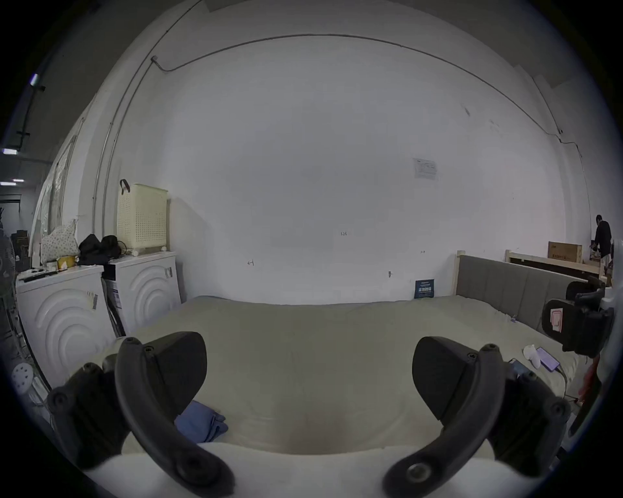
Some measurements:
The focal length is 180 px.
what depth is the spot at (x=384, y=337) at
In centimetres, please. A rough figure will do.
72 centimetres
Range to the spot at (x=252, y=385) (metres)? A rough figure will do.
0.44 metres
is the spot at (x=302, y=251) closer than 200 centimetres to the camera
yes
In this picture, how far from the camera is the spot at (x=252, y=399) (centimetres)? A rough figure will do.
39 centimetres
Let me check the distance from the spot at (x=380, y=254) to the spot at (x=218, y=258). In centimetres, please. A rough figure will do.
115 centimetres
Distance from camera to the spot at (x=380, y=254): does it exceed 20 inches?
yes
